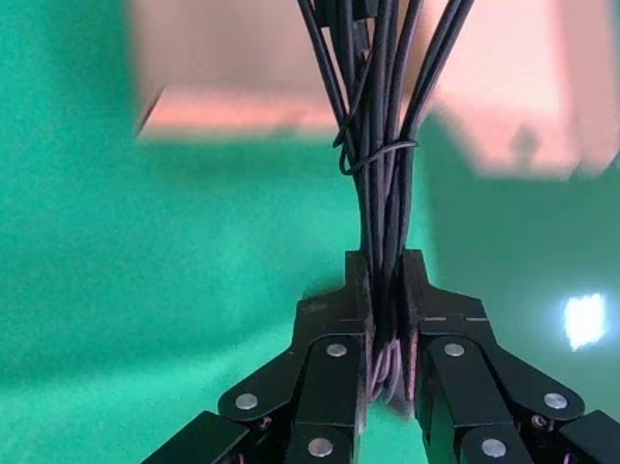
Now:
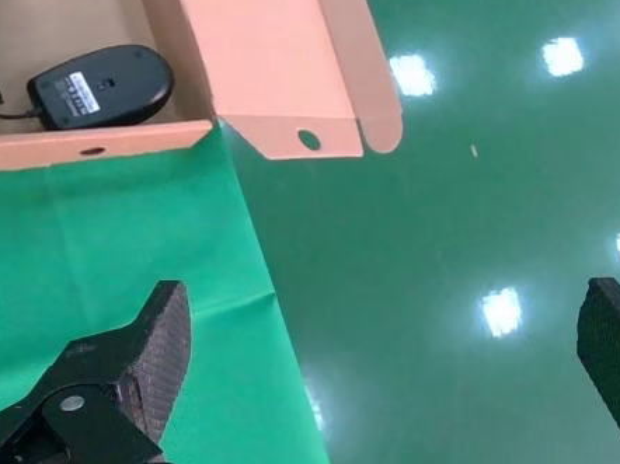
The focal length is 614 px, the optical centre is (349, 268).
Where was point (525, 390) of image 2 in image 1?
out of view
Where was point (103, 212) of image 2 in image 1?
[269, 199]
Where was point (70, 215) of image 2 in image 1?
[234, 197]
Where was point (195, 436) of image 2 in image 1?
out of view
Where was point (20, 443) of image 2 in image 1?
on the gripper
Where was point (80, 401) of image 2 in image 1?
on the gripper
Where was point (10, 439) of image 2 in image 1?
on the gripper
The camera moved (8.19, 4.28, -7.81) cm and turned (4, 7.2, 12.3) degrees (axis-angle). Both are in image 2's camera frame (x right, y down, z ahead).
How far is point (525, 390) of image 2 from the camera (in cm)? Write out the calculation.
Same point in image 1: out of view, so can't triangulate
Depth ≈ 67.2 cm
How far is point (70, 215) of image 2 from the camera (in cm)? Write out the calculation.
Same point in image 1: (234, 197)
Lens distortion: small
Without the rotation = (234, 197) rotated by (-4, -7.2, -12.3) degrees = (145, 273)
Shift in x = 145 − 70 = 75 px
Pixels from centre = 145 − 349 = -204 px
Depth = (focal length × move right − pixels from centre × move ahead) / shift = (614 × 8.19 − (-204) × (-7.81)) / 75 = (5028.66 − 1593.24) / 75 = 3435.42 / 75 = 45.8 cm
